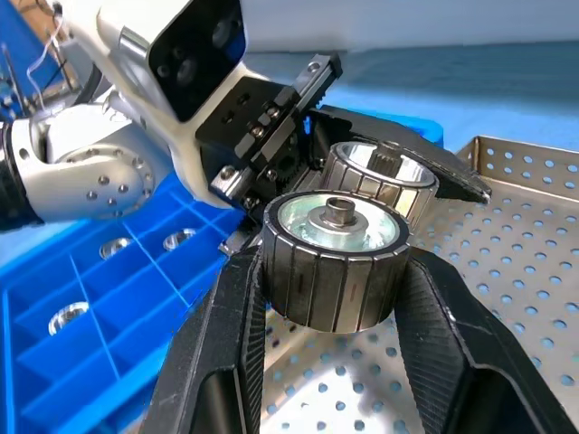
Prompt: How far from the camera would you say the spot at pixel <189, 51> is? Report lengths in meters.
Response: It's about 0.116 m away.

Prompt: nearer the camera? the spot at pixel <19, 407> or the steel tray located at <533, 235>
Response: Going with the spot at pixel <19, 407>.

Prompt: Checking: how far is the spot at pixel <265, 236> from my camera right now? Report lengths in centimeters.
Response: 8.5 cm from the camera.

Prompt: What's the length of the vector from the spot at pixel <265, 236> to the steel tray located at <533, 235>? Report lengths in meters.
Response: 0.241 m or so.

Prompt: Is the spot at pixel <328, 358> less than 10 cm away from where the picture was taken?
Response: no

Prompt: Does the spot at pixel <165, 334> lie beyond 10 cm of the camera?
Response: yes

